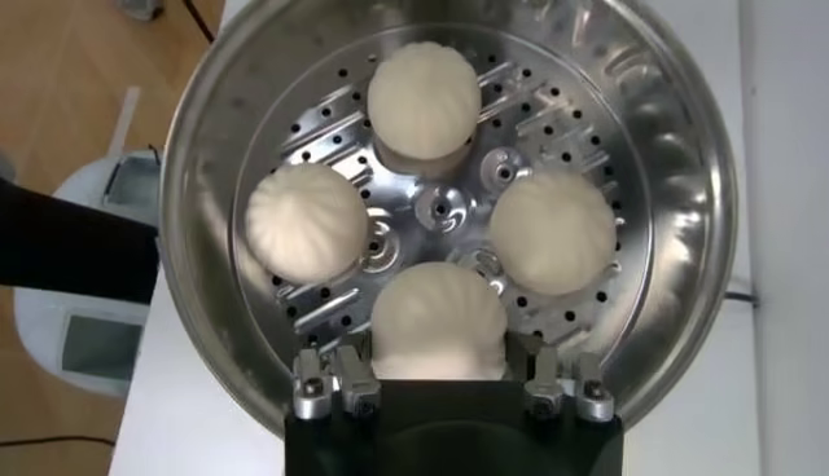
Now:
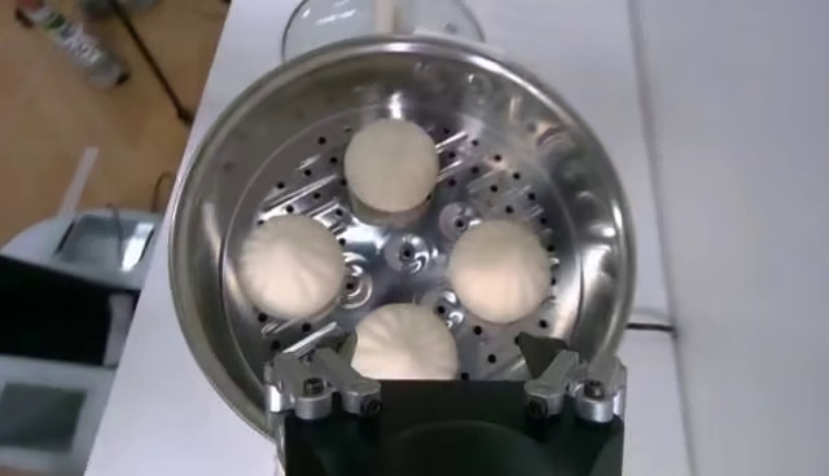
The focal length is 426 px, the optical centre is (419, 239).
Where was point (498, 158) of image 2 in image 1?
[554, 92]
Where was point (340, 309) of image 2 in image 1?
[362, 273]
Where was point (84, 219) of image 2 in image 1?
[128, 161]
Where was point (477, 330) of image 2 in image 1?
[521, 302]
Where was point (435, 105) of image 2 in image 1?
[478, 25]
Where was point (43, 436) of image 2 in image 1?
[108, 364]
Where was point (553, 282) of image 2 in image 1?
[617, 247]
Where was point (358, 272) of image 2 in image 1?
[383, 230]
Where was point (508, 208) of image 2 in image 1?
[565, 155]
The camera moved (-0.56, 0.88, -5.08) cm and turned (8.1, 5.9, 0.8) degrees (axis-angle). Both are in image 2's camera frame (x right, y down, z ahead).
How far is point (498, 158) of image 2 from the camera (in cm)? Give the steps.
In image 1: (554, 92)
Lens distortion: small
With the camera's turn undone = (554, 92) rotated by (-8.1, -5.9, -0.8) degrees = (502, 158)
Disparity in x = 502 − 498 = 4 px, too small to triangulate
Depth ≈ 37.3 cm
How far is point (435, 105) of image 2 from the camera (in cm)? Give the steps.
In image 1: (478, 25)
Lens distortion: small
With the camera's turn undone = (478, 25) rotated by (-8.1, -5.9, -0.8) degrees = (429, 97)
Disparity in y = 97 − 105 = -8 px, too small to triangulate
Depth ≈ 38.1 cm
